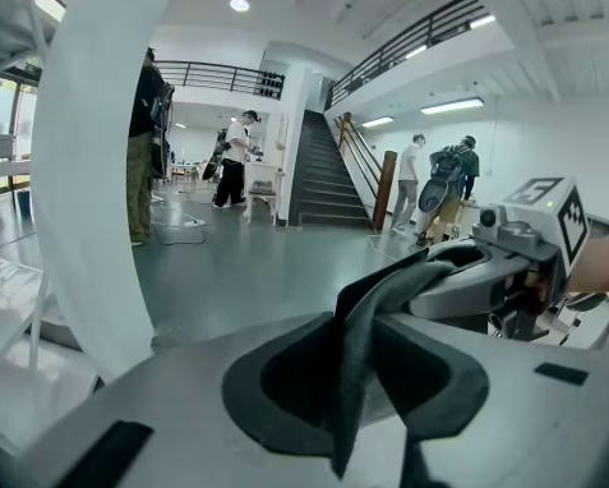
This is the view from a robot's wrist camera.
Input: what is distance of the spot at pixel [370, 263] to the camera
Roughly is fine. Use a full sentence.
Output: Seen from the camera, the spot at pixel [370, 263] lies at a depth of 6 ft.
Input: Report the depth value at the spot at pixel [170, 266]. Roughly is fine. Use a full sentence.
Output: In camera coordinates, the spot at pixel [170, 266] has a depth of 4 ft.
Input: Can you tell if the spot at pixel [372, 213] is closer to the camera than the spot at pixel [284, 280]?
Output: No.
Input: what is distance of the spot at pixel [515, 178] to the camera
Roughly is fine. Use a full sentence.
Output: Measured from the camera, the spot at pixel [515, 178] is 5 ft away.
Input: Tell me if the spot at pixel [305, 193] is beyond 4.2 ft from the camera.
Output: Yes.
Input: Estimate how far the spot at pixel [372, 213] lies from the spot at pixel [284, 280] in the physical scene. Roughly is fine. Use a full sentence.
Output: Measured point to point, the spot at pixel [284, 280] and the spot at pixel [372, 213] are 7 ft apart.
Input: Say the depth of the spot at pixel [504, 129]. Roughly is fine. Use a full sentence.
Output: Seen from the camera, the spot at pixel [504, 129] lies at a depth of 5 ft.
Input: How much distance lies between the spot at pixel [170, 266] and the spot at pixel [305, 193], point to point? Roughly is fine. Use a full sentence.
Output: As the crow flies, the spot at pixel [170, 266] to the spot at pixel [305, 193] is 7 ft.
